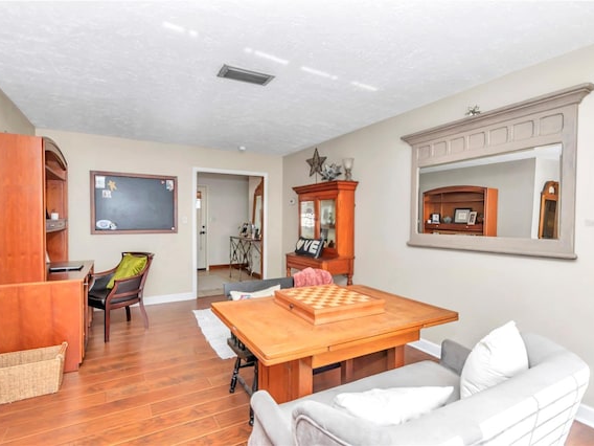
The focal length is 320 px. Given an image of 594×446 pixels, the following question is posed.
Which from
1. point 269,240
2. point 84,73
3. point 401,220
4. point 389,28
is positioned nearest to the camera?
point 389,28

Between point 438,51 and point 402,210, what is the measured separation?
1584 mm

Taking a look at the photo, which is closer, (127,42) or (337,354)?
(337,354)

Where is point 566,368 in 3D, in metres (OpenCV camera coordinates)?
(0.92, 0.50, 1.12)

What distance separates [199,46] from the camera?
1998 millimetres

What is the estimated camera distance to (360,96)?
9.38 feet

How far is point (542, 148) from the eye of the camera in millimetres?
2286

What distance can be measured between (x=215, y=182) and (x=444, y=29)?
6.13 m

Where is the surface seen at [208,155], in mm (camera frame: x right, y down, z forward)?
(-1380, -1048, 4917)

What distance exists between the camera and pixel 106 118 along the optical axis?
3.42 m

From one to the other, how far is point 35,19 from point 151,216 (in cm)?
307

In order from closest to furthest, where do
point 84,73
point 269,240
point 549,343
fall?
point 549,343 < point 84,73 < point 269,240

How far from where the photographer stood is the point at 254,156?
17.5 ft

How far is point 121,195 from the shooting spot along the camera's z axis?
4.33 m

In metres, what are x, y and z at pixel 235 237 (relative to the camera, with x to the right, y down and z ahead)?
(-1.45, 0.33, 7.46)

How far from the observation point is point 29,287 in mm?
2425

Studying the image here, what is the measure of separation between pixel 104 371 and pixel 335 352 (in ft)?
6.91

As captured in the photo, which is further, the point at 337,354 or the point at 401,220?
the point at 401,220

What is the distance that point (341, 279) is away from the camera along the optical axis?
14.1 ft

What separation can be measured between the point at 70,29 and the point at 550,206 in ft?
10.6

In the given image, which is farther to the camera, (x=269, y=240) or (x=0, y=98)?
(x=269, y=240)

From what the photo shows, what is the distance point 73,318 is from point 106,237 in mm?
1943

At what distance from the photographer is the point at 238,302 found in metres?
2.06
